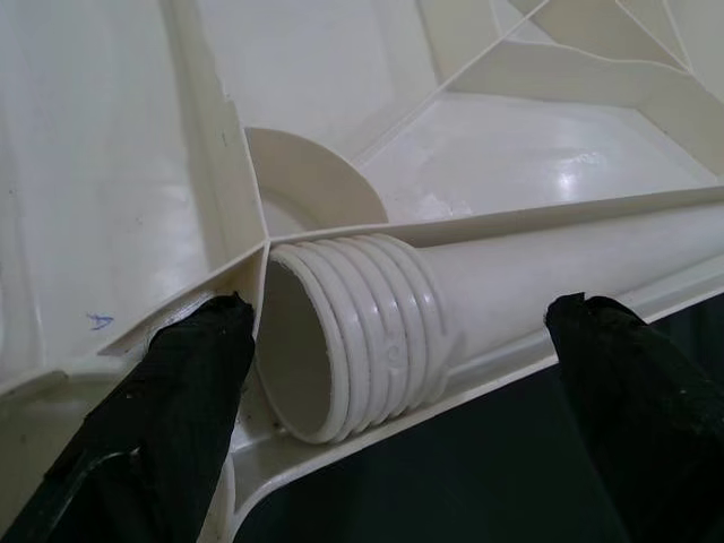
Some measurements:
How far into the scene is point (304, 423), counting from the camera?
10.5 cm
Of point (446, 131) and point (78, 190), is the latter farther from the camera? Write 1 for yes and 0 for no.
0
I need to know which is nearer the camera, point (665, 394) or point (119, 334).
Point (665, 394)
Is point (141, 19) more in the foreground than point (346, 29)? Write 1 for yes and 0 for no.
1
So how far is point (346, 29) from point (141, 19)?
7.1 cm
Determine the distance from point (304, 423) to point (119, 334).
4.4 cm
